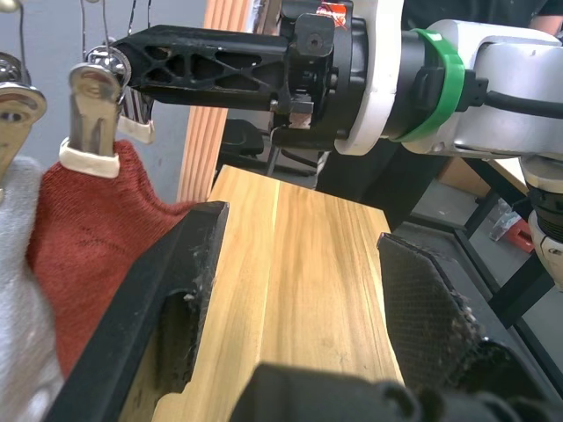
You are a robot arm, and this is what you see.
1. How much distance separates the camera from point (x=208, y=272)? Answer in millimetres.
68mm
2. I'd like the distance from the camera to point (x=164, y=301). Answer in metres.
0.060m
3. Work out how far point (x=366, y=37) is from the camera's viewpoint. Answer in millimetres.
129mm
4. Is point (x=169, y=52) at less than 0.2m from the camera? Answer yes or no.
yes
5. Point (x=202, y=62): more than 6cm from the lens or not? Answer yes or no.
yes
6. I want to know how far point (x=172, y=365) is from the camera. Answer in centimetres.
6.7cm
